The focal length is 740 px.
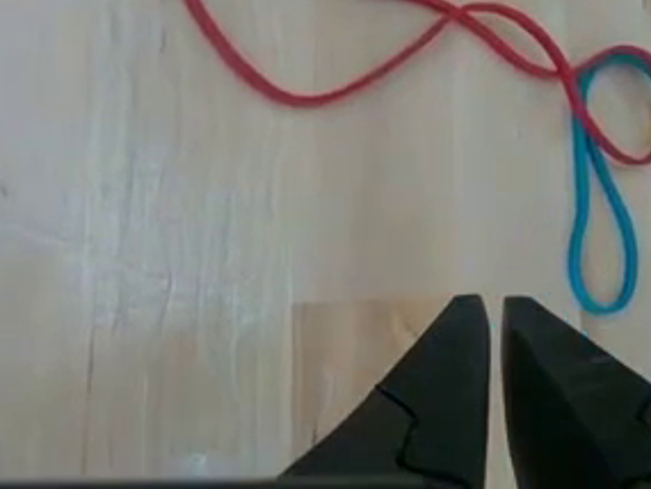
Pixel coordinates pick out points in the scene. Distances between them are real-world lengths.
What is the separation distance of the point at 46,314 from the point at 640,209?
164 millimetres

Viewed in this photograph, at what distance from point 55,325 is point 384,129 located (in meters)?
0.08

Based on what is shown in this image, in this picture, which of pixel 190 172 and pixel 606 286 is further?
pixel 606 286

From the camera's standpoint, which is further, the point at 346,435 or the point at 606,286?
the point at 606,286

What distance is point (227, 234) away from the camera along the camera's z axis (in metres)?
0.16

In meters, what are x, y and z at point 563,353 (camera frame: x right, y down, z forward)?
(0.027, 0.012, 0.083)

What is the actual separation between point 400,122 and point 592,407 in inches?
4.84

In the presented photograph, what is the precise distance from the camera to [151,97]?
0.16 m

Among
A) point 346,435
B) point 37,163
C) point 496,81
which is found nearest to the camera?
point 346,435

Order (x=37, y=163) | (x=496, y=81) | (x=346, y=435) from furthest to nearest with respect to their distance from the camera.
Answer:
(x=496, y=81) > (x=37, y=163) > (x=346, y=435)

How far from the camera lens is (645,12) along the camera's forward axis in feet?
0.73

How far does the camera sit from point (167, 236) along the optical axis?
0.519 feet

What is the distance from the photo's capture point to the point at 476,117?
0.19m

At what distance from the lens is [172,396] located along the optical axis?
6.19 inches

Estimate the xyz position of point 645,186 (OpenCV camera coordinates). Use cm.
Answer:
(9.9, -1.8, 21.7)

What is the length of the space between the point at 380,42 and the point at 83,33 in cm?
6.8

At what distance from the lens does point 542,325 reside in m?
0.09

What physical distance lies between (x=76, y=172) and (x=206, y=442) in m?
0.06

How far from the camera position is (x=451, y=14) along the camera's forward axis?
0.19 meters

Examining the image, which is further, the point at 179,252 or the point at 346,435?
the point at 179,252

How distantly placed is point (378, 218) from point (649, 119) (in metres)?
0.10

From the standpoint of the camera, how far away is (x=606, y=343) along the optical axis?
8.11 inches

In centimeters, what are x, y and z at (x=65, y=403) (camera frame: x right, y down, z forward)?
(-4.8, 3.0, 14.9)
